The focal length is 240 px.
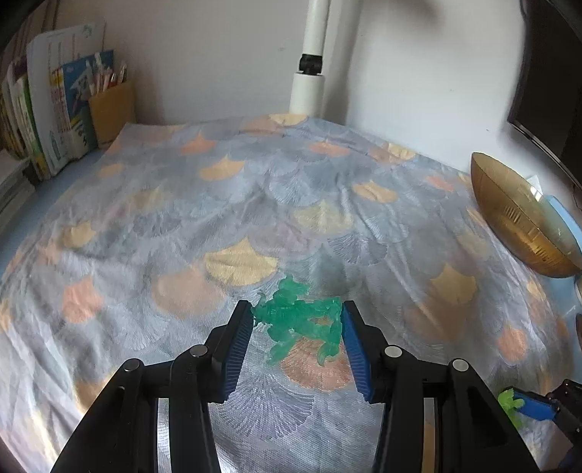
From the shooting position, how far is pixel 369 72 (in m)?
0.312

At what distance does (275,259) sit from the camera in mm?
180

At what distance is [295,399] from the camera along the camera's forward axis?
0.108 metres

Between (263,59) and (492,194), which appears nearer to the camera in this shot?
(492,194)

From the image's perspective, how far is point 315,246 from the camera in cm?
19.4

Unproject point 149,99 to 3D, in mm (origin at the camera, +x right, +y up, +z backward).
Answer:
(-295, 289, -362)

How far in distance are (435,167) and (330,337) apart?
0.375 meters

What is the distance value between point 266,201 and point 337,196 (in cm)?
7.8

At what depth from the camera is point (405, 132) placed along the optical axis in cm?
37.5

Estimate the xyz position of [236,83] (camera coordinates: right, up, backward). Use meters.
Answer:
(-0.097, 0.276, -0.348)

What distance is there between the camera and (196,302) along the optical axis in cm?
14.6

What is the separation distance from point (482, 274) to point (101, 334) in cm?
34.6

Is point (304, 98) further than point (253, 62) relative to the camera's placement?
No

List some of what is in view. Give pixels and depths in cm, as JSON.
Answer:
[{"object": "patterned cloth", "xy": [259, 205], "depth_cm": 22.3}]

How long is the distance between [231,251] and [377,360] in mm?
140

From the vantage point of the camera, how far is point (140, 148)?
1.022ft

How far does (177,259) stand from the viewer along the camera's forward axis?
169mm

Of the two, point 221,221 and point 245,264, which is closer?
point 245,264
